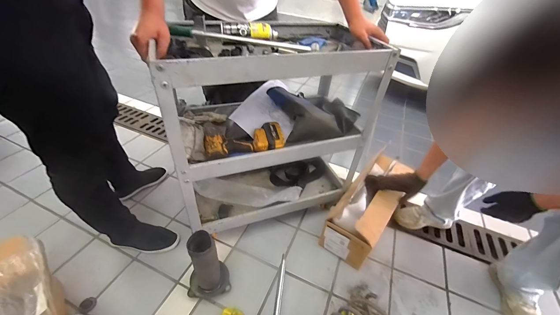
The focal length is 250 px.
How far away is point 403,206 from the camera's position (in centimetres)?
126.1

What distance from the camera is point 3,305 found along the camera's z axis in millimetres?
689

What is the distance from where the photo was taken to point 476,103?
1422 millimetres

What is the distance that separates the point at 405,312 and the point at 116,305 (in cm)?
102.5

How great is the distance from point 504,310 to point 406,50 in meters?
2.036

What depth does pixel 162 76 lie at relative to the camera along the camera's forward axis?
1.774 ft

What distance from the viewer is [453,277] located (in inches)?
42.46

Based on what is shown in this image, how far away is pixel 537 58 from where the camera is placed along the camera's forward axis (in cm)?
119.6

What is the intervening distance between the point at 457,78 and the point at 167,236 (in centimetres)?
181.9

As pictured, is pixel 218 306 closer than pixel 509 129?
Yes

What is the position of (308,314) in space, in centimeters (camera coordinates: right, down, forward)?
(10.0, 54.2, 85.3)

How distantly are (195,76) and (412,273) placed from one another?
112.7 centimetres

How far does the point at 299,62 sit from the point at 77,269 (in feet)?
3.567

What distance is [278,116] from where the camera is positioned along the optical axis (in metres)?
0.948

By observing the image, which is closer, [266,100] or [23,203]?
[266,100]

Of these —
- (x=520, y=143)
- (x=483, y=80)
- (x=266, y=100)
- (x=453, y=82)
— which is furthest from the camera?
(x=453, y=82)

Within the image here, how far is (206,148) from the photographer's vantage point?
0.782 metres

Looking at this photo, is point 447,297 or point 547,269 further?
point 447,297

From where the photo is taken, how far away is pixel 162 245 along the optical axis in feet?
3.241

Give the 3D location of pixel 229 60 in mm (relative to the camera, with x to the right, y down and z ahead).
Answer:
(-119, -228, 582)

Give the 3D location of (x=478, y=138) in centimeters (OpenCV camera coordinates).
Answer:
(112.1, -10.8, 139.3)

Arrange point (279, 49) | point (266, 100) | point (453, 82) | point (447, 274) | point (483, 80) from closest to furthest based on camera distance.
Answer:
1. point (279, 49)
2. point (266, 100)
3. point (447, 274)
4. point (483, 80)
5. point (453, 82)

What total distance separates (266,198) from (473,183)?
0.857 m
